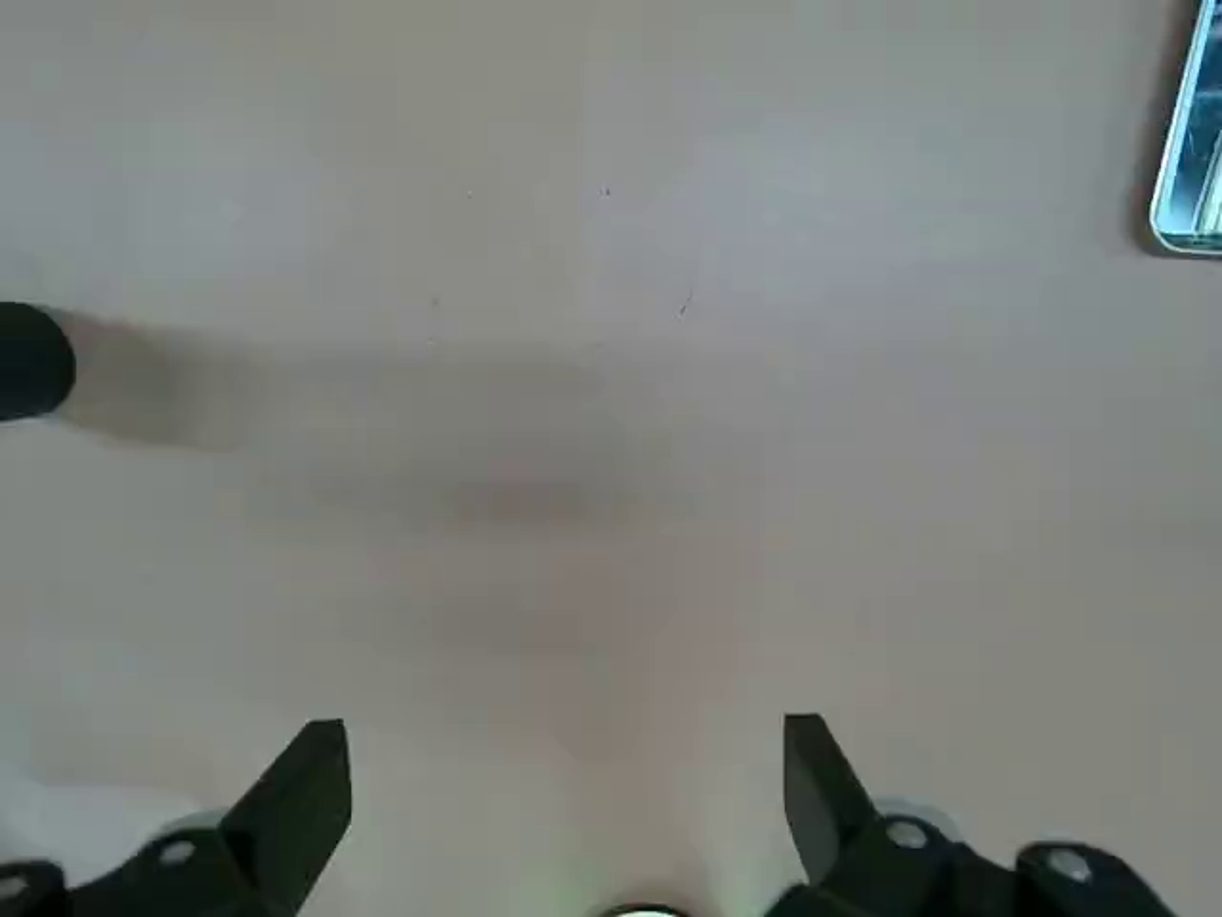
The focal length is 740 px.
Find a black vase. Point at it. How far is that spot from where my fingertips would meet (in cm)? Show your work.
Where the fingertips would meet: pixel (573, 720), depth: about 15.6 cm
Black vase: pixel (35, 352), depth: about 56.3 cm
Forward = object depth - fingertip depth = 56.3 - 15.6 = 40.7 cm
Right of the fingertips: about -43.5 cm
Down from the fingertips: about -13.8 cm
Straight-line distance = sqrt(forward^2 + right^2 + down^2) = sqrt(40.7^2 + (-43.5)^2 + (-13.8)^2) = 61.1 cm
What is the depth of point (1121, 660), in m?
0.589
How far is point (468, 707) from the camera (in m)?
0.647
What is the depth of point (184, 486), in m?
0.619
